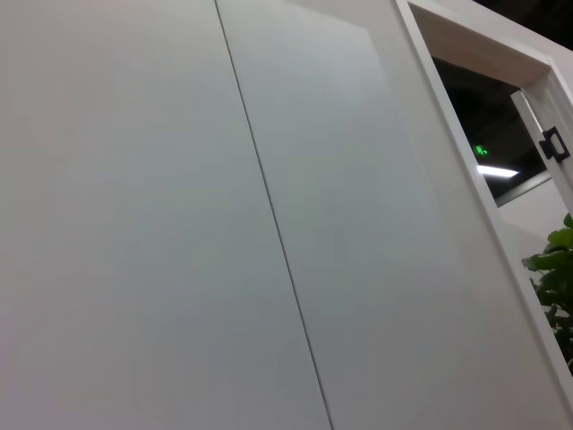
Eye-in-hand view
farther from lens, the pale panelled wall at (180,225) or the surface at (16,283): the pale panelled wall at (180,225)
